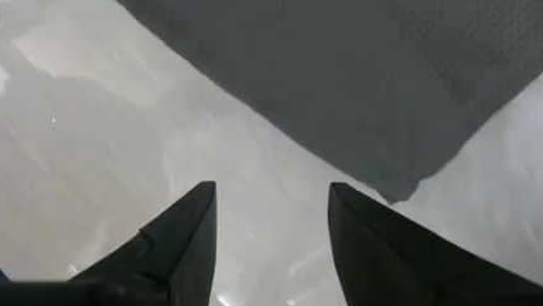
camera depth of the spot at pixel (268, 258)	26.1 centimetres.
measured depth of the spot at pixel (284, 134)	22.3 centimetres.
the spot at pixel (417, 64) z-depth	18.6 centimetres.
camera range to the spot at pixel (101, 52)	24.1 centimetres.
camera depth of the spot at pixel (139, 152)	26.3 centimetres.
